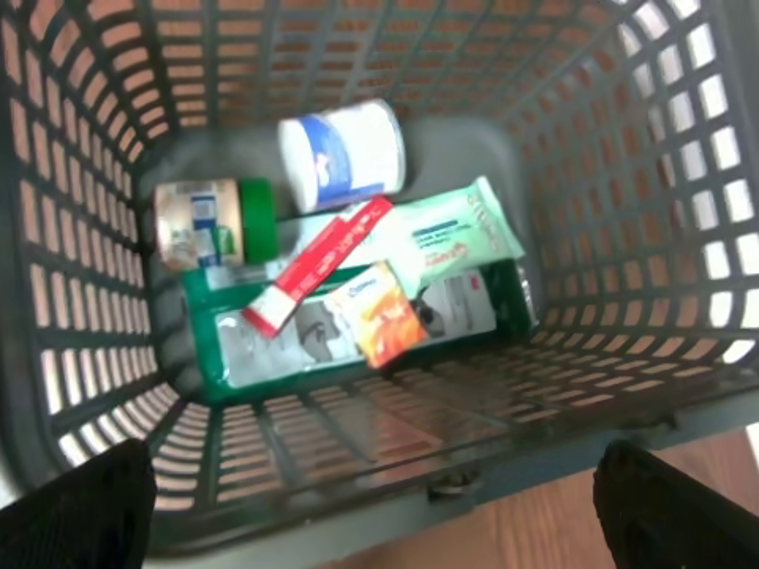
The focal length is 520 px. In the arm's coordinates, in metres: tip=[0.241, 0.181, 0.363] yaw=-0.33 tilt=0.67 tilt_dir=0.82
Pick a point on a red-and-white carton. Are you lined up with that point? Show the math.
Red-and-white carton: at (320, 264)
Spot straight below the gripper: (243, 386)
Gap right in the image ≈ 0.058 m
Gap up in the image ≈ 0.100 m
Image right, in the arm's axes = (cos(yaw), sin(yaw)) = (cos(-0.33), sin(-0.33)) = (0.946, -0.324)
Image up, in the arm's axes = (-sin(yaw), cos(yaw)) = (0.324, 0.946)
Move = gap right * image right + gap up * image up = 0.058 * (0.946, -0.324) + 0.100 * (0.324, 0.946) = (0.087, 0.076) m
New position = tip + move = (0.241, 0.181) + (0.087, 0.076) = (0.328, 0.257) m
Length of the move = sqrt(0.087^2 + 0.076^2) = 0.116 m
Lined up (within 0.02 m)? 0.116 >= 0.02, so no
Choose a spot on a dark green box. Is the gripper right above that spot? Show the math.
Dark green box: at (260, 356)
Spot straight below the gripper: (243, 386)
Gap right in the image ≈ 0.012 m
Gap up in the image ≈ 0.023 m
Image right, in the arm's axes = (cos(yaw), sin(yaw)) = (cos(-0.33), sin(-0.33)) = (0.946, -0.324)
Image up, in the arm's axes = (-sin(yaw), cos(yaw)) = (0.324, 0.946)
Move = gap right * image right + gap up * image up = 0.012 * (0.946, -0.324) + 0.023 * (0.324, 0.946) = (0.019, 0.018) m
New position = tip + move = (0.241, 0.181) + (0.019, 0.018) = (0.260, 0.199) m
Length of the move = sqrt(0.019^2 + 0.018^2) = 0.026 m
Lined up (within 0.02 m)? 0.026 >= 0.02, so no
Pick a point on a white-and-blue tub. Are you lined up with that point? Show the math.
White-and-blue tub: at (343, 155)
Spot straight below the gripper: (243, 386)
Gap right in the image ≈ 0.062 m
Gap up in the image ≈ 0.176 m
Image right, in the arm's axes = (cos(yaw), sin(yaw)) = (cos(-0.33), sin(-0.33)) = (0.946, -0.324)
Image up, in the arm's axes = (-sin(yaw), cos(yaw)) = (0.324, 0.946)
Move = gap right * image right + gap up * image up = 0.062 * (0.946, -0.324) + 0.176 * (0.324, 0.946) = (0.116, 0.146) m
New position = tip + move = (0.241, 0.181) + (0.116, 0.146) = (0.357, 0.327) m
Length of the move = sqrt(0.116^2 + 0.146^2) = 0.186 m
Lined up (within 0.02 m)? 0.186 >= 0.02, so no
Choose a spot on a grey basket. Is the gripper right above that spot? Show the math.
Grey basket: at (750, 237)
Spot straight below the gripper: (243, 386)
Gap right in the image ≈ 0.292 m
Gap up in the image ≈ 0.099 m
Image right, in the arm's axes = (cos(yaw), sin(yaw)) = (cos(-0.33), sin(-0.33)) = (0.946, -0.324)
Image up, in the arm's axes = (-sin(yaw), cos(yaw)) = (0.324, 0.946)
Move = gap right * image right + gap up * image up = 0.292 * (0.946, -0.324) + 0.099 * (0.324, 0.946) = (0.308, -0.001) m
New position = tip + move = (0.241, 0.181) + (0.308, -0.001) = (0.549, 0.180) m
Length of the move = sqrt(0.308^2 + (-0.001)^2) = 0.308 m
Lined up (within 0.02 m)? 0.308 >= 0.02, so no
